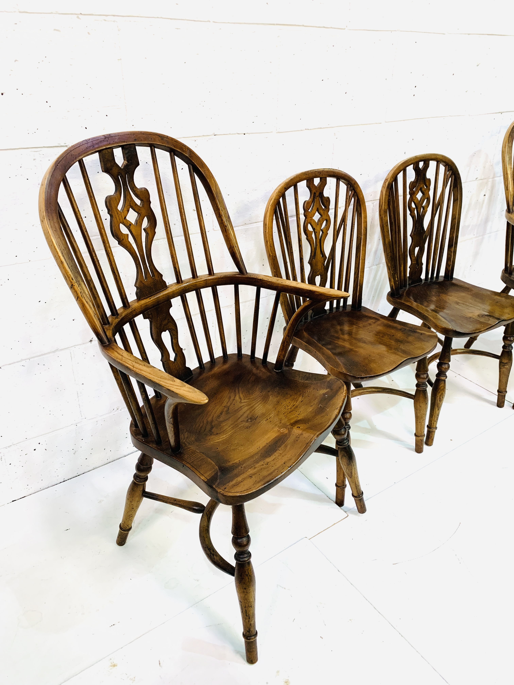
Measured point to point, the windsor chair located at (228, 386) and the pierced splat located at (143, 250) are 1.3 ft apart.
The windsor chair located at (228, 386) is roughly 1.9 ft across.
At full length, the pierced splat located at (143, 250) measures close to 1.8 ft.
